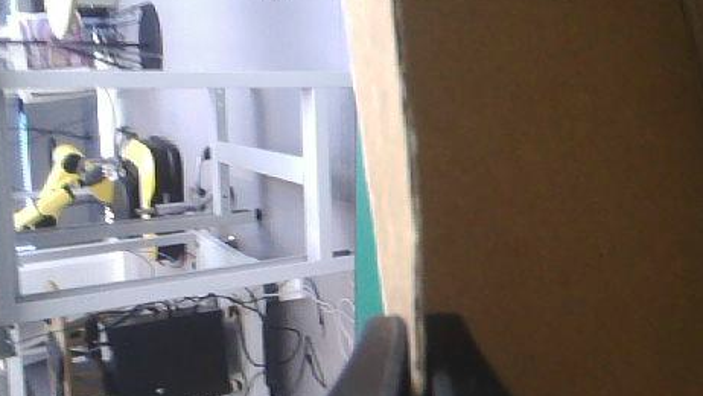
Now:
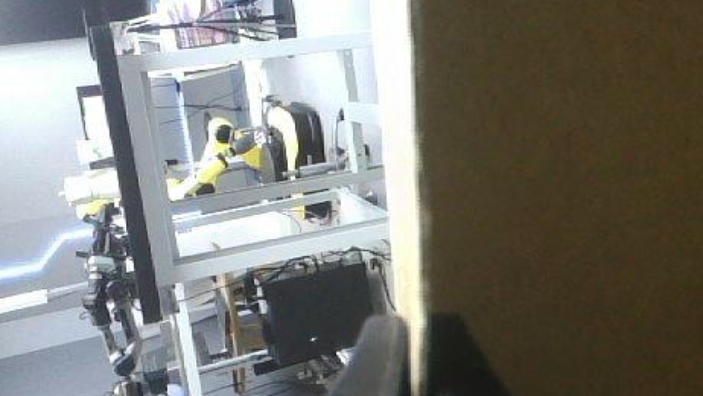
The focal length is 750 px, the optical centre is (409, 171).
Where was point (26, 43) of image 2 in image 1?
out of view
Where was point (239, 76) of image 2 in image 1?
[91, 103]
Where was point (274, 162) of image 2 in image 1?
[128, 197]
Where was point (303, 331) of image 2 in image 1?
[148, 381]
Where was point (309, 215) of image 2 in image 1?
[161, 257]
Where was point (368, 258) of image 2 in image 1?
[227, 305]
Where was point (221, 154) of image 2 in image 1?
[67, 185]
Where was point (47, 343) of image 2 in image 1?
out of view
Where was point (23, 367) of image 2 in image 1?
out of view
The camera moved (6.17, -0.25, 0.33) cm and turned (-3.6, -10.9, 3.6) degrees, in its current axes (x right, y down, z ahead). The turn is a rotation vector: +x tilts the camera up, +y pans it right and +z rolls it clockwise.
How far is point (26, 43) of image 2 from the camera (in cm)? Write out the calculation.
Match in image 1: out of view, so can't triangulate
Depth ~ 464.9 cm
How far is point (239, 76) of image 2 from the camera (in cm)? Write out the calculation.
Match in image 1: (91, 103)
Lens distortion: small
Corrected for the turn = (91, 103) rotated by (3.6, 10.9, -3.6) degrees = (242, 75)
Parallax in x = 242 - 239 = 3 px, too small to triangulate
Depth ~ 616.2 cm
